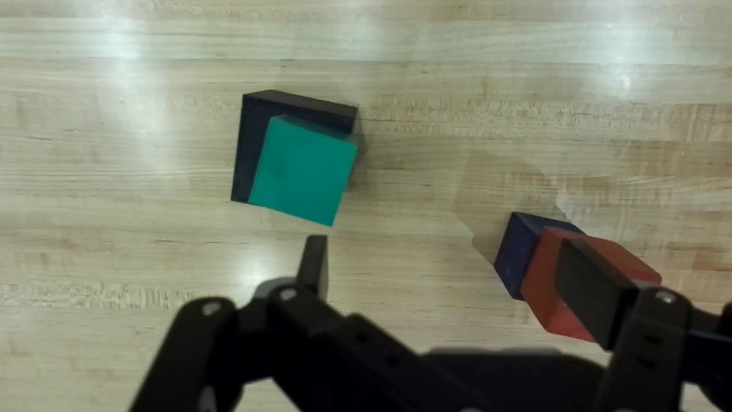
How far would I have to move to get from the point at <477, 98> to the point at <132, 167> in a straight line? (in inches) 10.6 in
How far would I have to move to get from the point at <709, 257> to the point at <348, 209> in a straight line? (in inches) 11.3 in
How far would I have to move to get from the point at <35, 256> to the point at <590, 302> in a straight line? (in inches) 16.5 in
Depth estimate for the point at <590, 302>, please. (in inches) 5.4 in
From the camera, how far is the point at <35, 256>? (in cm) 35.9 cm
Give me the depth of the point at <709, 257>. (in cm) 33.2 cm
